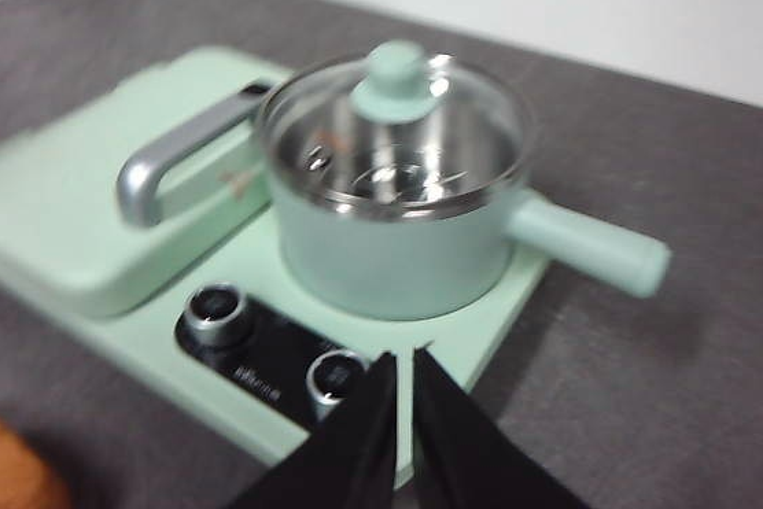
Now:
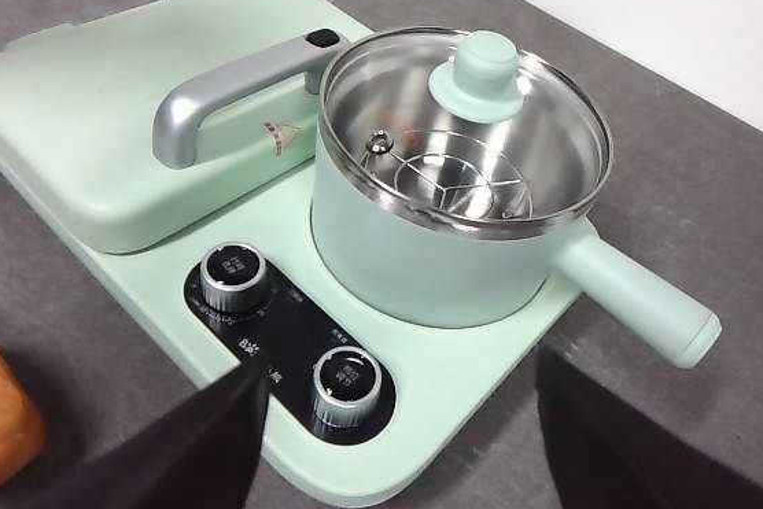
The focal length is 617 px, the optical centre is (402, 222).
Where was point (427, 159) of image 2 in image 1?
[377, 173]
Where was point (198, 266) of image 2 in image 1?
[184, 312]
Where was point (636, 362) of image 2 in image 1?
[619, 317]
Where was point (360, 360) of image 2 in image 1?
[347, 358]
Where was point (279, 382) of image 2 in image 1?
[279, 397]
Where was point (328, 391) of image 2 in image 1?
[326, 395]
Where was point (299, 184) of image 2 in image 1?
[266, 223]
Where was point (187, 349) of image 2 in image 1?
[187, 389]
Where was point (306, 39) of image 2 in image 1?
[240, 94]
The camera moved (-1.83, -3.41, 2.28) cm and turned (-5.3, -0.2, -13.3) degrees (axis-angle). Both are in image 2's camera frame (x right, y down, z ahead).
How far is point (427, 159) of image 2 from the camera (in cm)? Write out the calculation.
Same point in image 1: (377, 173)
Lens distortion: small
With the camera's turn undone = (377, 173) rotated by (5.3, 0.2, 13.3) degrees = (398, 111)
Shift in y = 111 - 159 = -48 px
Pixels from centre = 111 - 222 = -111 px
Depth = (focal length * move down - pixels from centre * move ahead) / shift = (617 * (-3.41) - (-111) * 2.28) / (-48) = (-2103.97 - (-253.08)) / (-48) = -1850.89 / (-48) = 38.6 cm
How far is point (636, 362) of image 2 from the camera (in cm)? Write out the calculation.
Same point in image 1: (619, 317)
Lens distortion: small
With the camera's turn undone = (619, 317) rotated by (5.3, 0.2, 13.3) degrees = (598, 307)
Shift in y = 307 - 362 = -55 px
Pixels from centre = 307 - 222 = 85 px
Depth = (focal length * move down - pixels from centre * move ahead) / shift = (617 * (-3.41) - 85 * 2.28) / (-55) = (-2103.97 - 193.8) / (-55) = -2297.77 / (-55) = 41.8 cm
